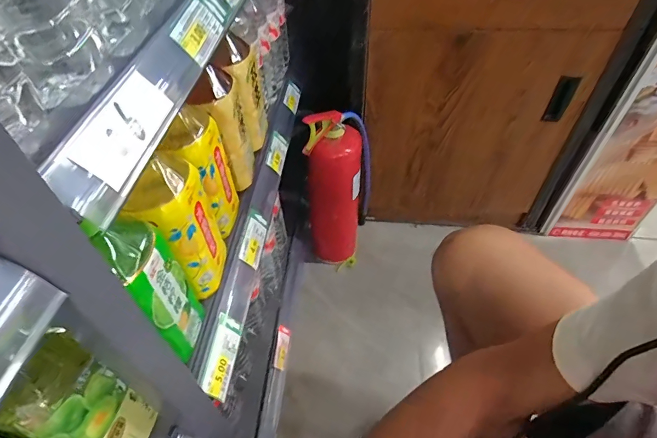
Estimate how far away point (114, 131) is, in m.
0.254
